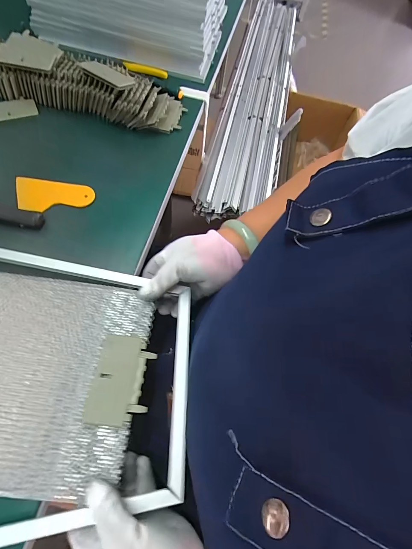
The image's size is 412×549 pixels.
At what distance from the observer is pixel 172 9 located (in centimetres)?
49.8

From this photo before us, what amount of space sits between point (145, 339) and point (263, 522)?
0.21m

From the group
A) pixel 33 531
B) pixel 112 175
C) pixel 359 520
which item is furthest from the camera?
pixel 112 175

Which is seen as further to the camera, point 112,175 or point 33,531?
point 112,175

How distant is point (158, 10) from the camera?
503mm

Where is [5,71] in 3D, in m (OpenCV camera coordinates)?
(-0.314, -0.319, 0.449)

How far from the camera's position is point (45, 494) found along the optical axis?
241 mm

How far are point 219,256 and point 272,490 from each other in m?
0.22

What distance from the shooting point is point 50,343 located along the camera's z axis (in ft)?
1.00

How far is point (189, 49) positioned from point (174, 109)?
12.9 centimetres

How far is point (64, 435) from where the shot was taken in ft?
0.86

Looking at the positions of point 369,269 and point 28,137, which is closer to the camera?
point 369,269

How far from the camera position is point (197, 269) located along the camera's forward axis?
322 mm

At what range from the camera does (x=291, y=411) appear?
0.15 m

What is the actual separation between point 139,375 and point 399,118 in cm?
32.3

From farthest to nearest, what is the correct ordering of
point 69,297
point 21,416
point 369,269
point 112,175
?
point 112,175, point 69,297, point 21,416, point 369,269

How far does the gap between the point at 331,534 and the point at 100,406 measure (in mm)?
219

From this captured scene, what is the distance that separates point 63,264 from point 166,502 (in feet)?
0.86

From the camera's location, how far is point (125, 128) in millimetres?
489

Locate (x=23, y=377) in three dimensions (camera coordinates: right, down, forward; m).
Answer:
(-0.183, 0.104, 0.288)

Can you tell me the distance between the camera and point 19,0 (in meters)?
0.52

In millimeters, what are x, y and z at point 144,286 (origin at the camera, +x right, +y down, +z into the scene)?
(-73, 14, 341)

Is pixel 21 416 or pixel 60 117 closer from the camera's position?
pixel 21 416
